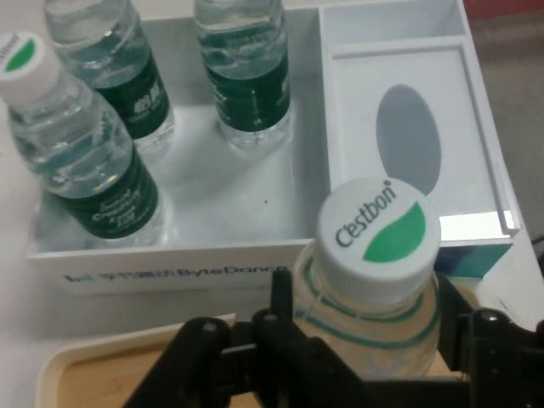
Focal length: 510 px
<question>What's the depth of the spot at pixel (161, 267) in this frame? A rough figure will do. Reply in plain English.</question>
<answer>The camera depth at the spot at pixel (161, 267) is 341 millimeters.</answer>
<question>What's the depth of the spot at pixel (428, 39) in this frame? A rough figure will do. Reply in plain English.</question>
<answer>The camera depth at the spot at pixel (428, 39) is 374 millimeters.</answer>
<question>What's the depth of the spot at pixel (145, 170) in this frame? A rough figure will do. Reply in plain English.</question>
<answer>The camera depth at the spot at pixel (145, 170) is 359 millimeters.</answer>
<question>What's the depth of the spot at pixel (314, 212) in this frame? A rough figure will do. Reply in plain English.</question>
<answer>The camera depth at the spot at pixel (314, 212) is 404 millimeters.</answer>
